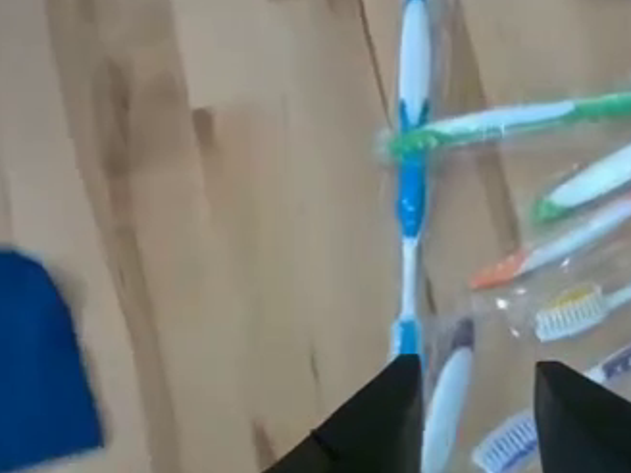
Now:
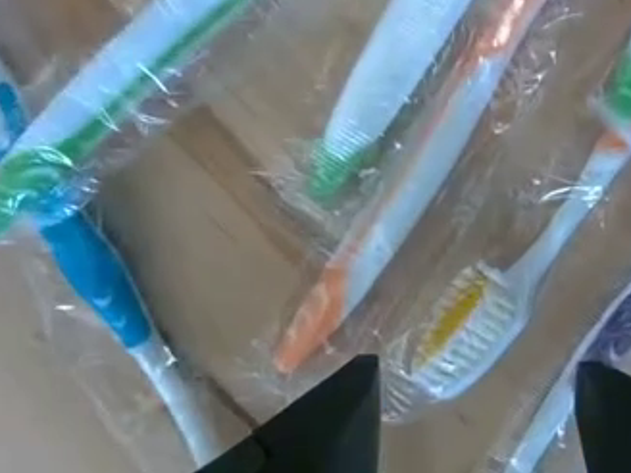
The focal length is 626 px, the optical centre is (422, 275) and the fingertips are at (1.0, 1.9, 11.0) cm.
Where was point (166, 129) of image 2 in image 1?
[476, 156]
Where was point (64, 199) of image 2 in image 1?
[423, 158]
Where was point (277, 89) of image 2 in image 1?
[535, 165]
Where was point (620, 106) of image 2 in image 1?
out of view
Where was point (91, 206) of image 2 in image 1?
[427, 169]
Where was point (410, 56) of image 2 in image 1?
[604, 183]
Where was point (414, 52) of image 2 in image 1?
[607, 182]
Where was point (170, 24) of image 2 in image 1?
[513, 117]
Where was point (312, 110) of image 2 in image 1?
[548, 182]
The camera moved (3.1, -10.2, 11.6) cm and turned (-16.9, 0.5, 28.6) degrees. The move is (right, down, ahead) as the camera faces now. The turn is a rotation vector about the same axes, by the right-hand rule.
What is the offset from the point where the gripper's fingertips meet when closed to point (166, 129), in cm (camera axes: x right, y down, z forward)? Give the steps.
Same point in image 1: (476, 156)
Lens distortion: small
Without the rotation = (476, 156) rotated by (16.9, -0.5, -28.6) degrees = (357, -57)
Parallax in x = 357 - 166 = 191 px
Pixels from centre = 357 - 422 = -65 px
Depth = (focal length * move right - pixels from centre * move ahead) / parallax = (626 * 3.1 - (-65) * 11.6) / 191 = (1940.6 - (-754)) / 191 = 2694.6 / 191 = 14.1 cm
Right of the camera = (x - centre x) * depth / focal length = (166 - 422) * 14.1 / 626 = -5.8 cm
Down from the camera = (y - centre y) * depth / focal length = (129 - 275) * 14.1 / 626 = -3.3 cm
Offset = (right, down, depth) - fingertips = (-5.8, -3.3, 14.1) - (1.0, 1.9, 11.0) = (-6.8, -5.2, 3.1) cm
Would the fingertips close on that exact spot? no
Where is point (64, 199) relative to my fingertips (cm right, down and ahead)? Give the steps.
Same point in image 1: (423, 158)
Lens distortion: small
Without the rotation = (423, 158) rotated by (16.9, -0.5, -28.6) degrees = (307, -25)
Parallax in x = 307 - 64 = 243 px
Pixels from centre = 307 - 422 = -115 px
Depth = (focal length * move right - pixels from centre * move ahead) / parallax = (626 * 3.1 - (-115) * 11.6) / 243 = (1940.6 - (-1334)) / 243 = 3274.6 / 243 = 13.5 cm
Right of the camera = (x - centre x) * depth / focal length = (64 - 422) * 13.5 / 626 = -7.7 cm
Down from the camera = (y - centre y) * depth / focal length = (199 - 275) * 13.5 / 626 = -1.6 cm
Offset = (right, down, depth) - fingertips = (-7.7, -1.6, 13.5) - (1.0, 1.9, 11.0) = (-8.7, -3.5, 2.5) cm
Would the fingertips close on that exact spot? no
